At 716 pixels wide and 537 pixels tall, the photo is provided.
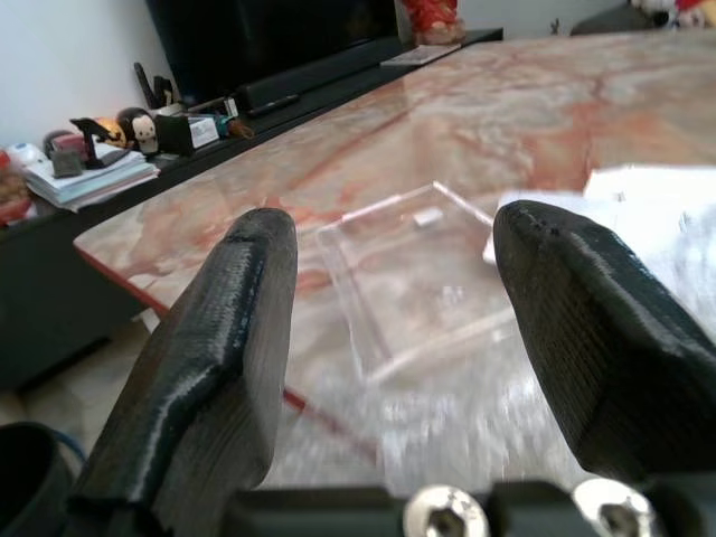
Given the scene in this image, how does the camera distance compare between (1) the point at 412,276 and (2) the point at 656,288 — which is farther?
(1) the point at 412,276

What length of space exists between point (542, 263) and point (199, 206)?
0.46m

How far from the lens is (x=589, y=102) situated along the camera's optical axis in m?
0.51

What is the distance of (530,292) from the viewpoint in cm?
8.0

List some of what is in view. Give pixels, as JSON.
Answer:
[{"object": "clear plastic tray", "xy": [415, 270]}]

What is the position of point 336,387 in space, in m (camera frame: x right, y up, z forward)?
(-0.010, -0.065, 0.228)

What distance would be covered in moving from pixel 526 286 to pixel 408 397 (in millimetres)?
122

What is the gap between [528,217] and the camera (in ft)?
0.27

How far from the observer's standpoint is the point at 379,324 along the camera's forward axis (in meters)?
0.26

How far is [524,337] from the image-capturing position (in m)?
0.09

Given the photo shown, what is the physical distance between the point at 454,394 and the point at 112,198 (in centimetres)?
108.5

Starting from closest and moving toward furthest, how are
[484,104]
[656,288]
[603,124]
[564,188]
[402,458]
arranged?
[656,288] < [402,458] < [564,188] < [603,124] < [484,104]

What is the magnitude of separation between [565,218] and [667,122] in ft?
1.47

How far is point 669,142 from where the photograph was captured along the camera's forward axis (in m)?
0.39

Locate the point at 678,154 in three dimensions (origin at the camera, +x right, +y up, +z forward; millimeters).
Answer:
(265, 85, 366)

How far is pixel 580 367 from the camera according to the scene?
0.07 metres

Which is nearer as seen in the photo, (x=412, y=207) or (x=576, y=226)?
(x=576, y=226)

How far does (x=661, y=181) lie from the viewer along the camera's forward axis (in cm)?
28.2
